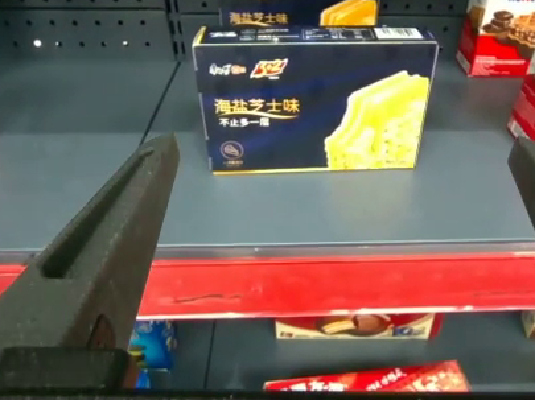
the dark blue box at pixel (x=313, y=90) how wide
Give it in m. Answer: Best guess: 0.103 m.
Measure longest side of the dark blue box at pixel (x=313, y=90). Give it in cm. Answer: Probably 15.4 cm.
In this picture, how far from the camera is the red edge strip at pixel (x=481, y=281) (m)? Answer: Looks like 0.279 m.
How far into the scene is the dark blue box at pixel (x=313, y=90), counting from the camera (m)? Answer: The camera is 0.287 m from the dark blue box at pixel (x=313, y=90).
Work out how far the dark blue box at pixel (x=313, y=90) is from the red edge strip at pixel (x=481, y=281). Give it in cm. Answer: About 16.6 cm, straight-line.
